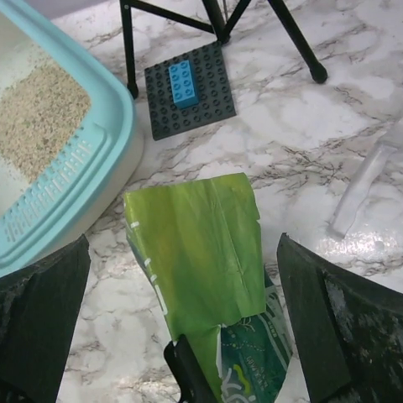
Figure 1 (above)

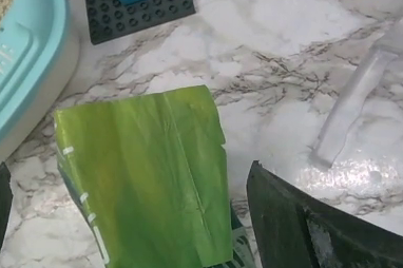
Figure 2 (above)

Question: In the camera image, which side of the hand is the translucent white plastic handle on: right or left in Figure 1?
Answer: Right

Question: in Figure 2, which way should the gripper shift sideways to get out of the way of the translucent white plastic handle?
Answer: Left

